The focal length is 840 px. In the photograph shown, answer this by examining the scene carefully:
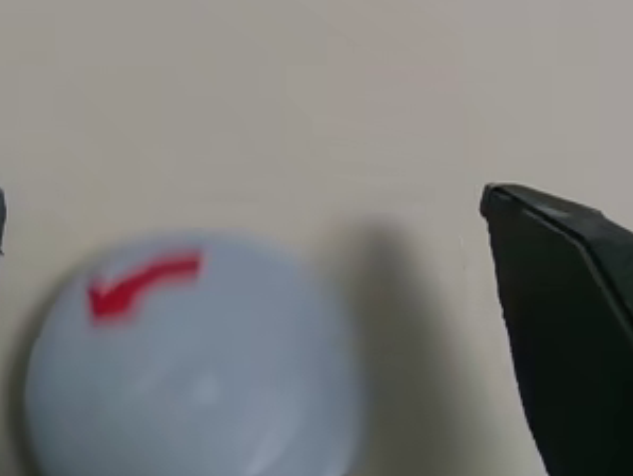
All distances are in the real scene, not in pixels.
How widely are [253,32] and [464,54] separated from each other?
0.045 metres

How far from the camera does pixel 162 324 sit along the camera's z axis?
0.424 feet

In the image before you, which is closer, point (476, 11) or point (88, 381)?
point (88, 381)

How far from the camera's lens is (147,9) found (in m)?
0.177

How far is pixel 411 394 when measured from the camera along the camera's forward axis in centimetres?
14.1

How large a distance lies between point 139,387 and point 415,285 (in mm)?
53

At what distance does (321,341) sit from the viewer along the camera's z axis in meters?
0.138

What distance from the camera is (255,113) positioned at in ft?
0.543

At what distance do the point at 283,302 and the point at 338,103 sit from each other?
50 mm

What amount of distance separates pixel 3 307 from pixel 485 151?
9.6 cm

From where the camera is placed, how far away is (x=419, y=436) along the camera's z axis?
0.451 feet

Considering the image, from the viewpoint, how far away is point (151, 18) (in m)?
0.175

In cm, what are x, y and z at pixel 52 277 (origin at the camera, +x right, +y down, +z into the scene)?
(-4.6, 0.7, 14.1)

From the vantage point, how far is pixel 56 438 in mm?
124

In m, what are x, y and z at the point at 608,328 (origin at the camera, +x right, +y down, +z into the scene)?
(0.031, 0.009, 0.096)

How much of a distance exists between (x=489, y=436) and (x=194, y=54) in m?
0.092

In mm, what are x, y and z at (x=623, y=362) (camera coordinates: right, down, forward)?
(31, 12, 93)

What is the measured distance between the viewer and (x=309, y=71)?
6.84 inches

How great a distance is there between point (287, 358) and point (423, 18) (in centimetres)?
9.1

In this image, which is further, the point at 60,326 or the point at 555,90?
the point at 555,90
